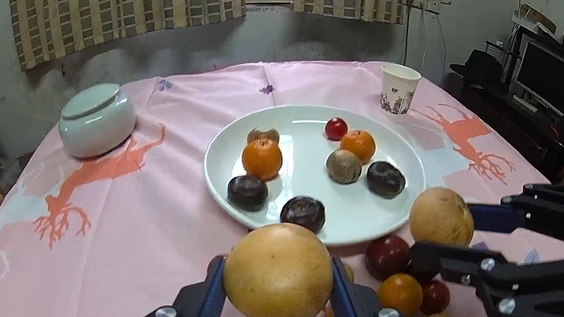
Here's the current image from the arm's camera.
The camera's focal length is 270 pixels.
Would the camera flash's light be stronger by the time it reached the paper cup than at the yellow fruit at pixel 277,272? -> no
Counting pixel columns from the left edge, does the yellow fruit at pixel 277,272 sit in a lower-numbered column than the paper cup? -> yes
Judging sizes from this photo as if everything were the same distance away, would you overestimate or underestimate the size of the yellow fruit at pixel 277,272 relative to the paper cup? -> overestimate
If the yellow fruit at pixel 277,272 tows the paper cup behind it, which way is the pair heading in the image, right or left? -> left
